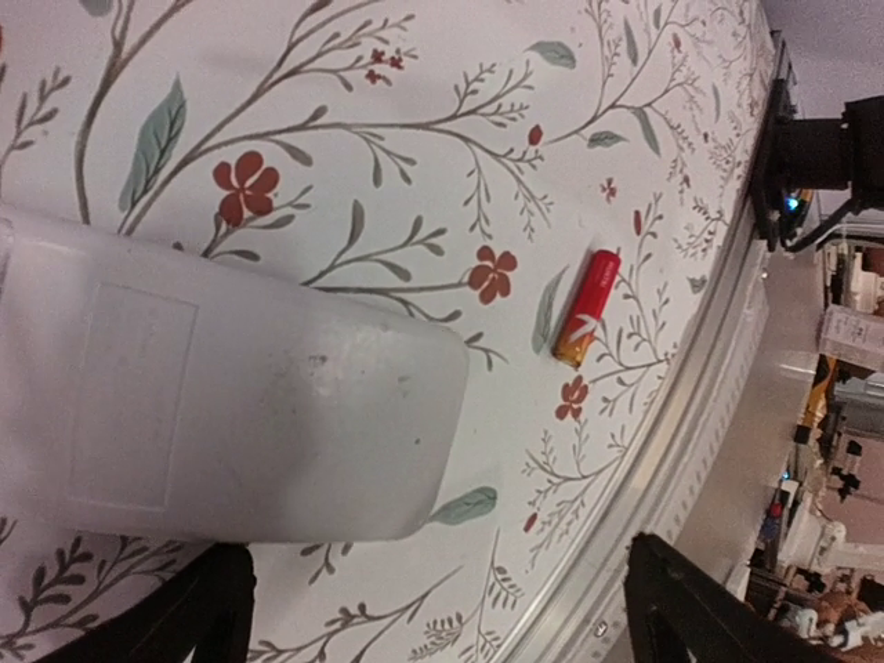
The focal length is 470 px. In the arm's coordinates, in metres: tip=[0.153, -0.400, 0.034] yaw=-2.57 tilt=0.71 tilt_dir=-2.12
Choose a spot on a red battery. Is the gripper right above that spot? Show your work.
Red battery: pixel (578, 330)
Where the gripper would land: (403, 536)
Error right in the picture ~ 0.077 m
Error up in the picture ~ 0.040 m
Picture right, in the arm's axes = (cos(yaw), sin(yaw)) = (cos(-2.57), sin(-2.57)) = (-0.841, -0.541)
Picture up, in the arm's axes = (-sin(yaw), cos(yaw)) = (0.541, -0.841)
Move = error right * picture right + error up * picture up = 0.077 * (-0.841, -0.541) + 0.040 * (0.541, -0.841) = (-0.043, -0.075) m
Target = tip + move = (0.153, -0.400) + (-0.043, -0.075) = (0.110, -0.475) m
Distance to move = sqrt((-0.043)**2 + (-0.075)**2) = 0.086 m
Lined up (within 0.02 m)? 0.086 >= 0.02, so no
